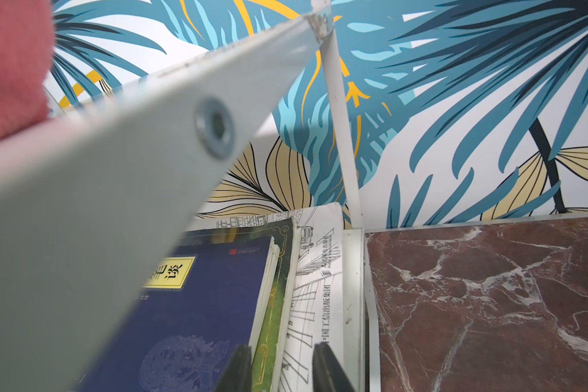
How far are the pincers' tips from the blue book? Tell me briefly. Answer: Around 11.6 cm, I'd say.
